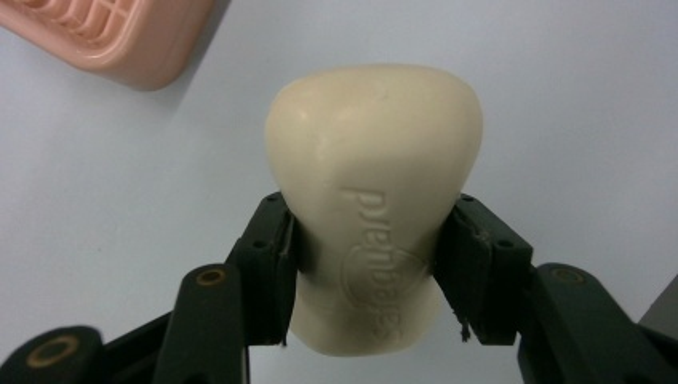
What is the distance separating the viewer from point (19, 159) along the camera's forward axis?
172mm

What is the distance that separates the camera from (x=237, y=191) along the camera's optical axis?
0.163 meters

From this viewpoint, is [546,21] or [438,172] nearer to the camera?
[438,172]

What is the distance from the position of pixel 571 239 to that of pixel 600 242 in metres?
0.012

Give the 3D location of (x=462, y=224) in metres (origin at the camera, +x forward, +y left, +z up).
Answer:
(0.082, -0.029, -0.008)

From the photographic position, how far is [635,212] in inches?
5.87

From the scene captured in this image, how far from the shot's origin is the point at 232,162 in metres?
0.161

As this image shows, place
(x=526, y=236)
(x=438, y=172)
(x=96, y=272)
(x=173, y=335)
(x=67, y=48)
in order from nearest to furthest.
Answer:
(x=173, y=335)
(x=438, y=172)
(x=67, y=48)
(x=526, y=236)
(x=96, y=272)

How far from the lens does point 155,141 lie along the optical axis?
16.4 cm

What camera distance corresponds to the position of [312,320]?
0.319 feet

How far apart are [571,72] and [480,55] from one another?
0.126 ft

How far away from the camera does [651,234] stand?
0.150 meters

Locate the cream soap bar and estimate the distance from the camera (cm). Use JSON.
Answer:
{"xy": [373, 200], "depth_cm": 7.8}

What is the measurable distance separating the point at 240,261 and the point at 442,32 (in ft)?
0.420

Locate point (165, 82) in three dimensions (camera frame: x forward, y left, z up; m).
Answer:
(0.157, 0.079, 0.050)

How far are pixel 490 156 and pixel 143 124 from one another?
0.160 m

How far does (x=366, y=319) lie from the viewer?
9.2 centimetres

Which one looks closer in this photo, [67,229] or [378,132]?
[378,132]
